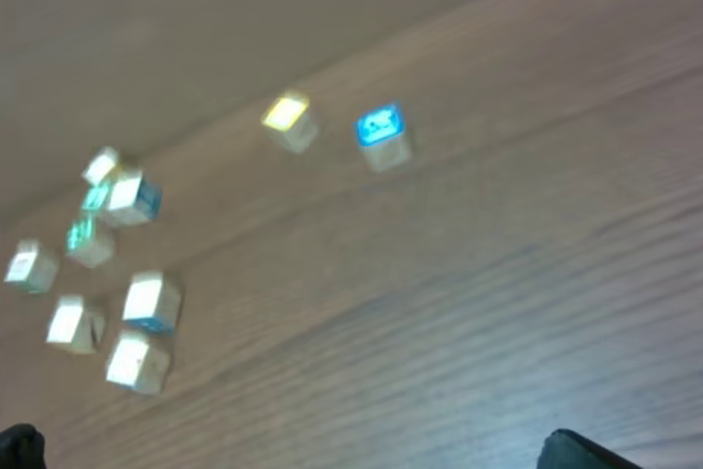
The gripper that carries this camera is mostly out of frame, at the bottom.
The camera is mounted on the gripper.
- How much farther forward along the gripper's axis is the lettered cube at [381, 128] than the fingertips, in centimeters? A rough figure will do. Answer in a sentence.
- Projected onto the approach axis, the distance from the fingertips to the lettered cube at [381, 128] comes to 30 centimeters.
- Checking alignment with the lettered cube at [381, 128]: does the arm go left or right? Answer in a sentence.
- To grasp the lettered cube at [381, 128], the jaws have to slide right.
